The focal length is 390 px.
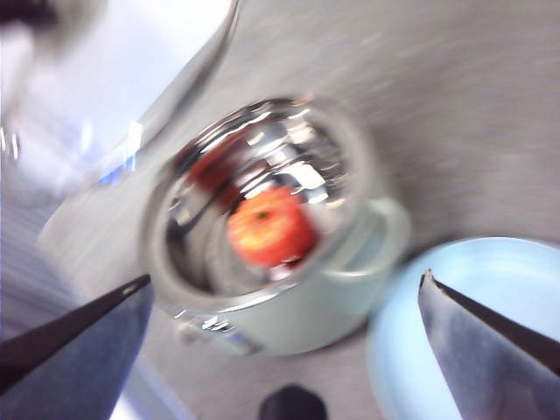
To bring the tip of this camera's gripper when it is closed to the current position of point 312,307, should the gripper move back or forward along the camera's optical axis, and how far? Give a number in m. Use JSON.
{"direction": "forward", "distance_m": 0.181}

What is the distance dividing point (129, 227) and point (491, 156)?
0.54 meters

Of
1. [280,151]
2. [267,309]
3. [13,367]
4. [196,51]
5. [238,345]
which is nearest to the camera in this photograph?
[13,367]

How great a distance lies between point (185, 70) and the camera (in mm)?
888

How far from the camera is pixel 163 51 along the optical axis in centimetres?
88.2

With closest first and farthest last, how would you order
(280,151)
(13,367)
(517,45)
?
(13,367)
(280,151)
(517,45)

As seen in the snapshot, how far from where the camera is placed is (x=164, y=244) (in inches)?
15.46

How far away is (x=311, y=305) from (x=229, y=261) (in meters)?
0.16

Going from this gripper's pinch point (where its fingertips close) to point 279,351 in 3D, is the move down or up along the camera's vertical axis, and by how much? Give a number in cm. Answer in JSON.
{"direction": "down", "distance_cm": 10.2}

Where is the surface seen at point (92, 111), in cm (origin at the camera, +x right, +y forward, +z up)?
(-41.6, 84.7, 20.8)

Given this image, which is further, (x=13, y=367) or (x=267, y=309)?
(x=267, y=309)

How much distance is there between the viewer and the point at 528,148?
40.8 centimetres

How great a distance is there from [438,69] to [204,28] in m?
0.63

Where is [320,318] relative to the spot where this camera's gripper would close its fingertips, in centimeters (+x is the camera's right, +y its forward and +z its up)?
(2.8, 19.6, -6.6)

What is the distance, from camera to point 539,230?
0.36m

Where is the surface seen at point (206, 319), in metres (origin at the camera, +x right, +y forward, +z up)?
(-0.066, 0.325, -0.091)

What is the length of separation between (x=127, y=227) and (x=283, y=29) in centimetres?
48.3

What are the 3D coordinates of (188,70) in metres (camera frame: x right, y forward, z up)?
(-0.220, 0.883, 0.309)

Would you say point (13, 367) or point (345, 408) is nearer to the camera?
point (13, 367)

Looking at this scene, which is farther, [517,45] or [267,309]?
[517,45]

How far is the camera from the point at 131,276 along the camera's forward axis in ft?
1.91

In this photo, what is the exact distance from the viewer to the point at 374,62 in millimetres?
596

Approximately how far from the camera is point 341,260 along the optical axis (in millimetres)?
298

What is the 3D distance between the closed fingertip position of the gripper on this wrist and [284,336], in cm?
21.7

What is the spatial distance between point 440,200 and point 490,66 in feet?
0.66

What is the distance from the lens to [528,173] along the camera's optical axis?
39.4 centimetres

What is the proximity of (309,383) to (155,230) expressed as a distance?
214mm
